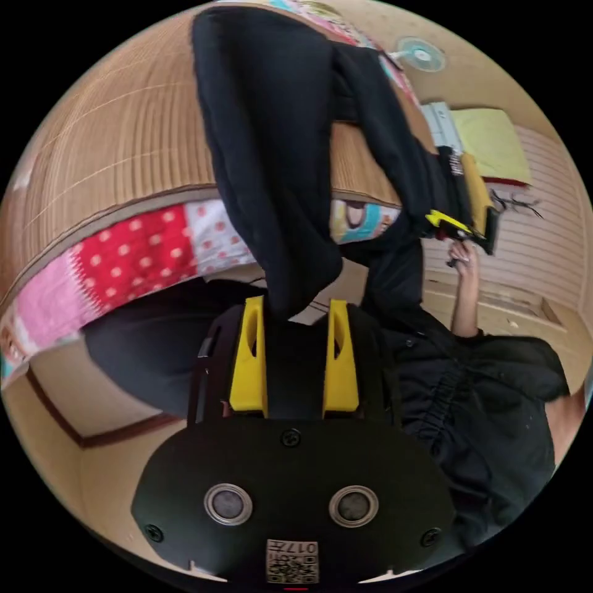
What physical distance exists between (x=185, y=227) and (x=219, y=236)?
0.053 metres

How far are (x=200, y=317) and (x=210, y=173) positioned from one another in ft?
0.737

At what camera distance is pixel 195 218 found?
19.3cm

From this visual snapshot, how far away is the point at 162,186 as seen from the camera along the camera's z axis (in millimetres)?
144

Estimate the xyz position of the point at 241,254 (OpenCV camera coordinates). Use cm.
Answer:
(-9.9, -8.6, 28.3)

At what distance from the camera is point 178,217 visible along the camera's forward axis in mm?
177

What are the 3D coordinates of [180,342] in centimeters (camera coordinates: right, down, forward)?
(-19.2, 6.2, 23.9)

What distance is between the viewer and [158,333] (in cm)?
22.4

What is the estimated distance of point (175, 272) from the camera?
21.4cm

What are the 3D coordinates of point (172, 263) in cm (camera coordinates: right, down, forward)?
(-17.9, -5.7, 20.3)

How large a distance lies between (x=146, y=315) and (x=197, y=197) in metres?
0.198

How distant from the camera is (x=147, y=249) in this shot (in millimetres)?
166

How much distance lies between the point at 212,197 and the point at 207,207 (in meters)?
0.015

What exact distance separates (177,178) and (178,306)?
0.199m

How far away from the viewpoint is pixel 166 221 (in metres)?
0.169

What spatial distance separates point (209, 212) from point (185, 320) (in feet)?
0.576

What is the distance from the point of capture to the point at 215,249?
24.1 centimetres

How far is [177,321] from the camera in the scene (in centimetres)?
24.6
